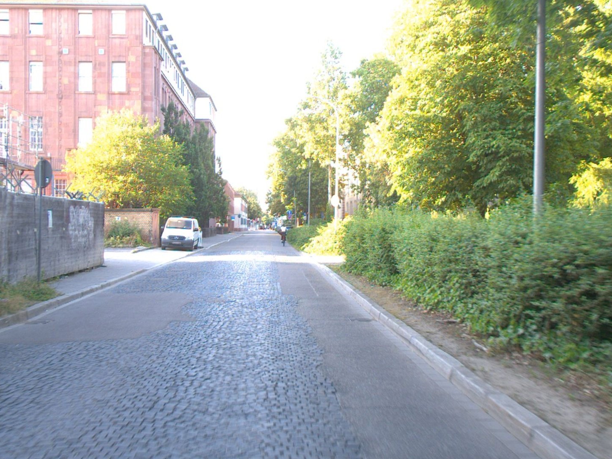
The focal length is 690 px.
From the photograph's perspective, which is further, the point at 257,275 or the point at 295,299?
the point at 257,275

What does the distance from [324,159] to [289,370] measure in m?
45.1

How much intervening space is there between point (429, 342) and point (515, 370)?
179 centimetres

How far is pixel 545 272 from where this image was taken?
766cm

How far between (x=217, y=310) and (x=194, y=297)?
9.81 ft

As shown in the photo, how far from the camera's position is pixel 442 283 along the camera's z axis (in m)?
12.3

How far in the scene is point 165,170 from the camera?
142 ft

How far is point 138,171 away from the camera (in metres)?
42.2

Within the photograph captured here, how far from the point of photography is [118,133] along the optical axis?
42.1 meters

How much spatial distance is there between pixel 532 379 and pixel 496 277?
243 centimetres

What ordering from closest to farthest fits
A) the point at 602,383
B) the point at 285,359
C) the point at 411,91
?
the point at 602,383 → the point at 285,359 → the point at 411,91

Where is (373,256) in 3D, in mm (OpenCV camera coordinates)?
(1930, 735, 19827)

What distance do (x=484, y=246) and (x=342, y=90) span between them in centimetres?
4573

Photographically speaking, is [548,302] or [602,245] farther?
[548,302]

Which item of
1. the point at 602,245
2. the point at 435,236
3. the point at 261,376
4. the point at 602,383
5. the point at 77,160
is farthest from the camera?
the point at 77,160

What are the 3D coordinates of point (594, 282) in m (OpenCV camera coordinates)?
(2.85, 0.50, 6.87)

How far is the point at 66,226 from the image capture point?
19.3 metres

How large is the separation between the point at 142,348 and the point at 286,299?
6.68 meters

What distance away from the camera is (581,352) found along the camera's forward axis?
7.09m

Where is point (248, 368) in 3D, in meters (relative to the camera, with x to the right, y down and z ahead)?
(-0.67, 1.53, 7.93)

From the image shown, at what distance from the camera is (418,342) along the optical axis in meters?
9.39

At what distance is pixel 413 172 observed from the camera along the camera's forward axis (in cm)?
2430

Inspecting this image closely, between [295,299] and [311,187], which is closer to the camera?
[295,299]
